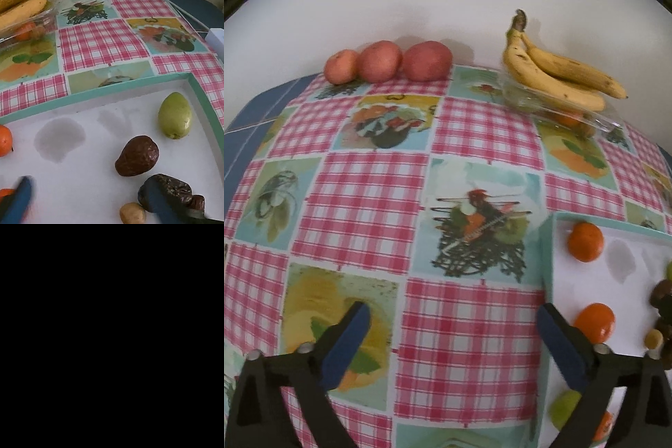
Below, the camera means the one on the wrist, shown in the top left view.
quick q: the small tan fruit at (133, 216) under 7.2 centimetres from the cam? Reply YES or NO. NO.
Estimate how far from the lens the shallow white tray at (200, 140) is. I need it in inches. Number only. 7.6
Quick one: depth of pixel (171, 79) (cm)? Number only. 20.7
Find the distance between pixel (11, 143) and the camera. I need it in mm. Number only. 169
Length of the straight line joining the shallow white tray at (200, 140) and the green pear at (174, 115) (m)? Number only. 0.057
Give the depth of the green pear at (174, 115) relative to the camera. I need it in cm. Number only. 17.1
